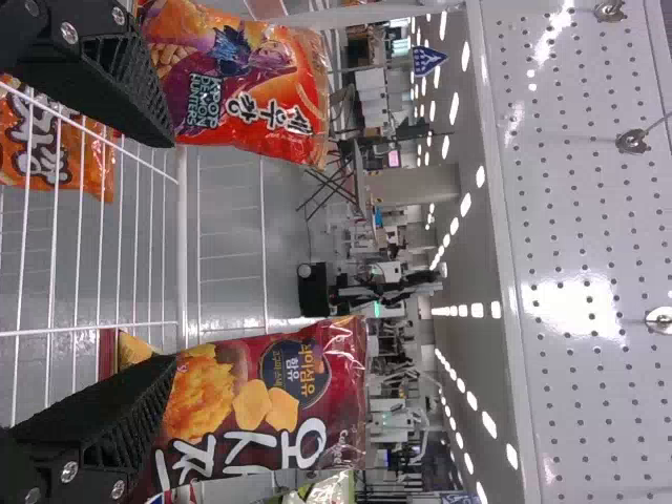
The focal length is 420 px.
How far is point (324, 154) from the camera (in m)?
0.48
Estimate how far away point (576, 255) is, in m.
0.40
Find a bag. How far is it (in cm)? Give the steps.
Pixel: (271, 401)
Endpoints: (237, 340), (258, 472)
Size in pixels = √((258 − 237)² + (472 − 340)²) = 134 px
True size ≈ 11.7 cm
Distance = focal length × true size / size in pixels = 420 × 11.7 / 134 = 36.7 cm
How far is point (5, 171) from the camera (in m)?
0.46
